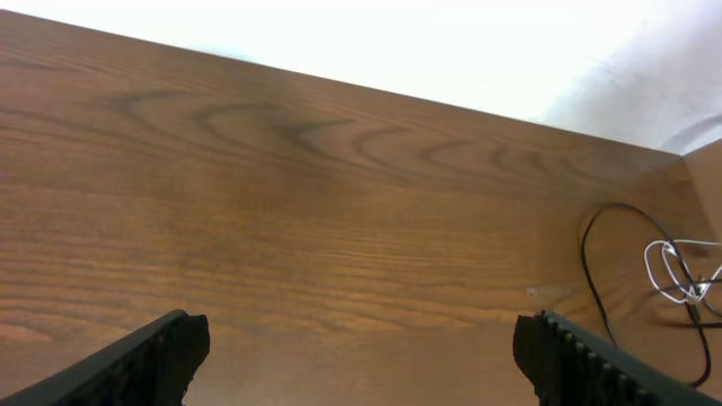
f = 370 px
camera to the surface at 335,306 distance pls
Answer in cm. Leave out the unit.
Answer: 42.0
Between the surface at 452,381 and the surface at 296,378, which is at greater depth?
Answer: surface at 452,381
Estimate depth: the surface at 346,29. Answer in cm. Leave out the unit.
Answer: 46.0
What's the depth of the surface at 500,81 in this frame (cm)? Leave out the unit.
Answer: 56.7
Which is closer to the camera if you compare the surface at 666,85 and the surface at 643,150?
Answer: surface at 666,85
